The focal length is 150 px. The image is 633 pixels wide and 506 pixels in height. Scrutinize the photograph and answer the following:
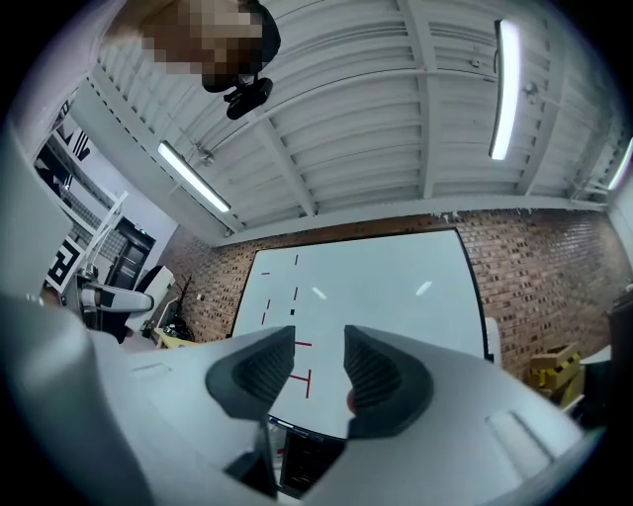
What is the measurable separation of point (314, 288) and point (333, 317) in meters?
0.171

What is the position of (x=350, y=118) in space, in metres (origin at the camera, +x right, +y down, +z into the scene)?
(0.314, -1.291, 1.130)

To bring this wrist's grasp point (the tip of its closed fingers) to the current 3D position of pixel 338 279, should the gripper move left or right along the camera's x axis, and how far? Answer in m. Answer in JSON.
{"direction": "right", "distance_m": 0.103}

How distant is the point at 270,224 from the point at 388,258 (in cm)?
215.6

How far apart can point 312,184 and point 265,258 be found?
1.343m

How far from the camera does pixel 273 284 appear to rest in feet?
2.637

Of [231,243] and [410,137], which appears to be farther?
[231,243]

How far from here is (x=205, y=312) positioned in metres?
1.931

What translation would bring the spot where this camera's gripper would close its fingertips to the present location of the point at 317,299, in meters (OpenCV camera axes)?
(0.008, 0.164, 0.555)

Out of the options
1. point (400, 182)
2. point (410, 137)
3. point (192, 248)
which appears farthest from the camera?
point (192, 248)

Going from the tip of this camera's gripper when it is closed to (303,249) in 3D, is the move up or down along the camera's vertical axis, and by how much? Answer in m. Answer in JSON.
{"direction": "up", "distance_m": 0.070}

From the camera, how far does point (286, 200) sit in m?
2.143

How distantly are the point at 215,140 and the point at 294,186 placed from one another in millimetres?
1161

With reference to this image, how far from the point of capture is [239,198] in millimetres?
2169

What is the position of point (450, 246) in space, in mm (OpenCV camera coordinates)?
(598, -27, 543)

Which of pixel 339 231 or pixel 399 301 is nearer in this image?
pixel 399 301

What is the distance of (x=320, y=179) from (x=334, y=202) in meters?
0.418

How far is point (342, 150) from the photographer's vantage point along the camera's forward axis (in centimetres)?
143.3

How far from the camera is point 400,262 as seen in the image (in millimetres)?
607

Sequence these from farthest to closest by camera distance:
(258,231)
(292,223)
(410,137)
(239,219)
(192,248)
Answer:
(192,248) > (239,219) > (258,231) > (292,223) > (410,137)

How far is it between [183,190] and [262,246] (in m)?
1.842

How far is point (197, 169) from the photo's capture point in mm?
1678

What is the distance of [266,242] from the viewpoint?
85.92 inches

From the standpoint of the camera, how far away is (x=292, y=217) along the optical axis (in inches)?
97.86

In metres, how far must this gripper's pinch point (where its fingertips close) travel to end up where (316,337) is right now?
0.558

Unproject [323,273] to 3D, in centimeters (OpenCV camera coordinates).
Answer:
(3.0, 10.2, 72.2)

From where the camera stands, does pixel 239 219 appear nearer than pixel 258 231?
No
